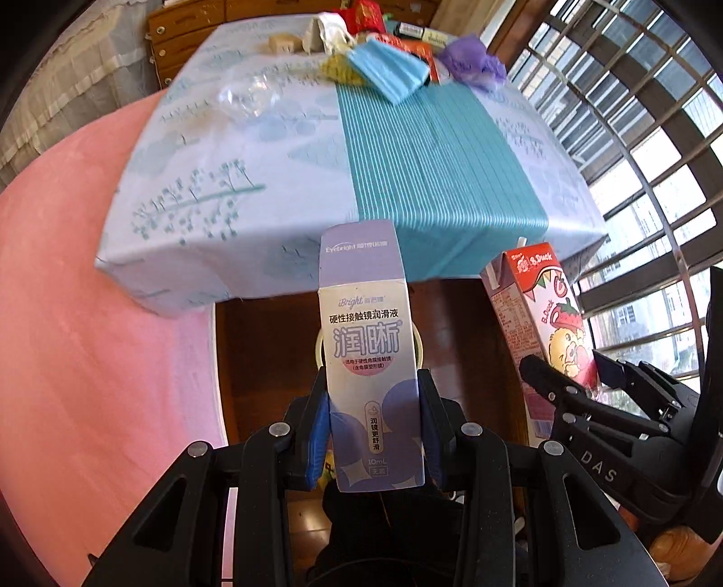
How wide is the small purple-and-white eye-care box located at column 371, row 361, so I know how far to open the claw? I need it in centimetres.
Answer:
3.4
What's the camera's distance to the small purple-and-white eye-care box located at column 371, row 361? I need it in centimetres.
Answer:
10.0
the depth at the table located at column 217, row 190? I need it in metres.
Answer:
0.193
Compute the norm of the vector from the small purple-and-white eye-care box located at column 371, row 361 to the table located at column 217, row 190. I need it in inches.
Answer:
7.9
